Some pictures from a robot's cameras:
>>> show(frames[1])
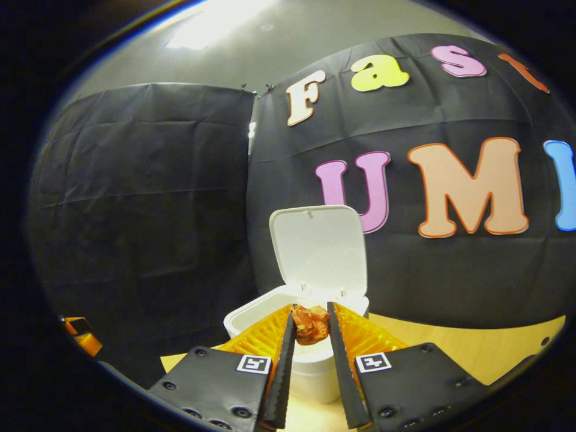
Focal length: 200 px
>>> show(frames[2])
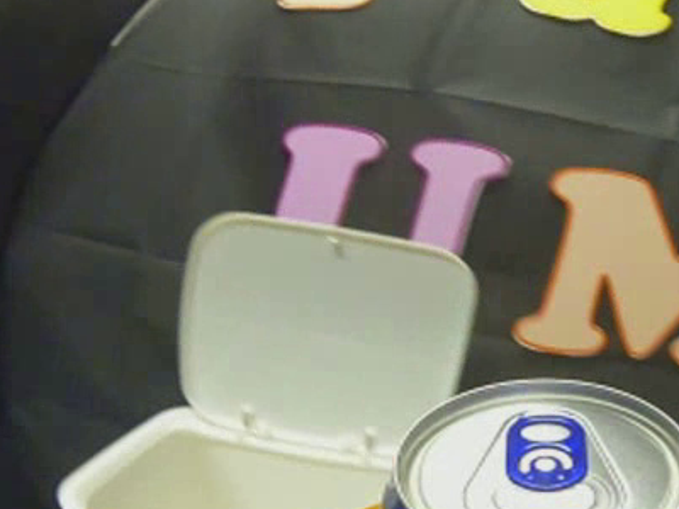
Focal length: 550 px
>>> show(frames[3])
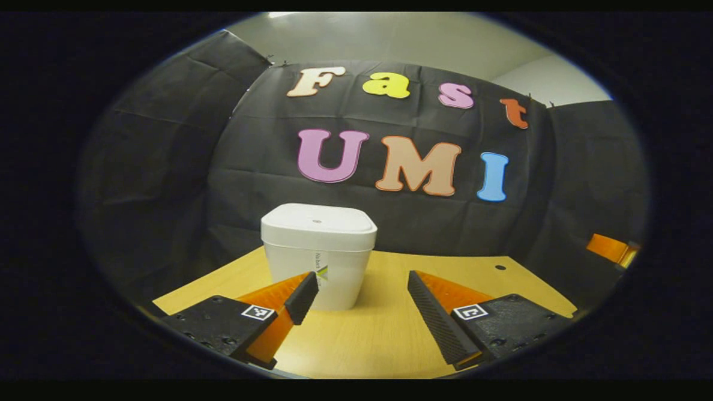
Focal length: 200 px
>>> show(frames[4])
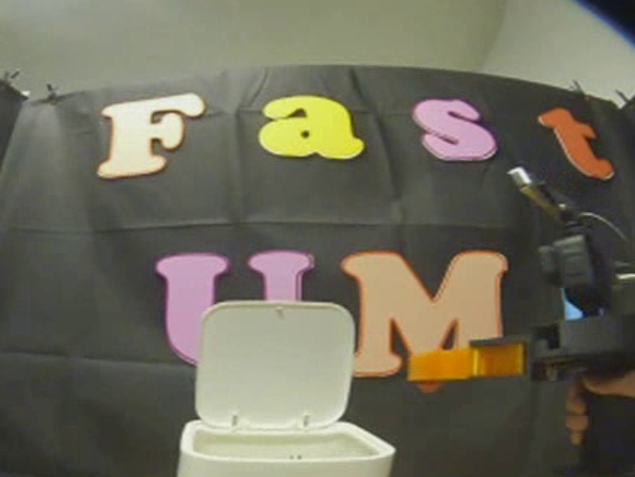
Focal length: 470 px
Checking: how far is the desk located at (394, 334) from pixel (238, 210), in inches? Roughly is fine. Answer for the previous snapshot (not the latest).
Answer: 35
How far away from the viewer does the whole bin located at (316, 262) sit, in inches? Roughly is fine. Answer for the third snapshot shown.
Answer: 13
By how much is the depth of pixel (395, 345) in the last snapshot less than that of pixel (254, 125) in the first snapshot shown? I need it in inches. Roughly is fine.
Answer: 7
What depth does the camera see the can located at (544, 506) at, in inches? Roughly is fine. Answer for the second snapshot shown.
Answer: 3
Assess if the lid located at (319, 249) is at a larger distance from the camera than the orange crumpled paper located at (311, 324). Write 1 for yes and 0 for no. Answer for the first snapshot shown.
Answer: 1
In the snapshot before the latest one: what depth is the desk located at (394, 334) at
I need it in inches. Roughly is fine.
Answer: 12
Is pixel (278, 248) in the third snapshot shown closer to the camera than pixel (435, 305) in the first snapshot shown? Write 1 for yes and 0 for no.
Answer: 1
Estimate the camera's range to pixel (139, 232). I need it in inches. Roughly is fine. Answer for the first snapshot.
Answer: 36
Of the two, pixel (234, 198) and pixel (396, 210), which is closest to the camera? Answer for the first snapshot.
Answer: pixel (396, 210)
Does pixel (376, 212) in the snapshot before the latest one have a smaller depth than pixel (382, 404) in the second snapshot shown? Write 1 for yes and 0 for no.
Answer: 0
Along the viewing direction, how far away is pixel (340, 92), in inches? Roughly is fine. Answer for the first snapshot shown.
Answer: 25
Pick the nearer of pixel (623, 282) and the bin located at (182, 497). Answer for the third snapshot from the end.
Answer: bin located at (182, 497)
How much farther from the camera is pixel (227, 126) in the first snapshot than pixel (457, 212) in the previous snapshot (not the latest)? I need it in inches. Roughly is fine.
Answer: 11
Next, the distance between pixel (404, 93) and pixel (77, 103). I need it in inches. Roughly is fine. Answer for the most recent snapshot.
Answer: 34
